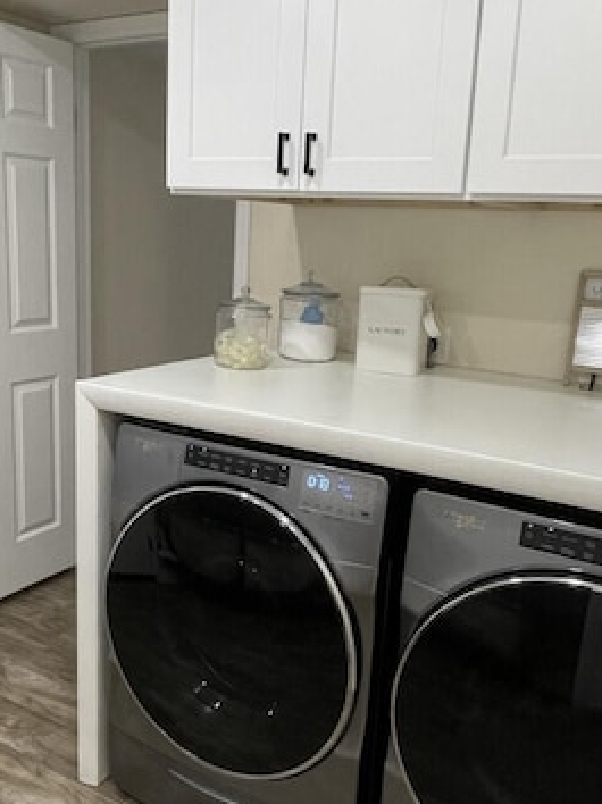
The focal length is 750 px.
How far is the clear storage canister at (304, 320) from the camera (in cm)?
205.3
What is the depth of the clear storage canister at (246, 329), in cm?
202.3
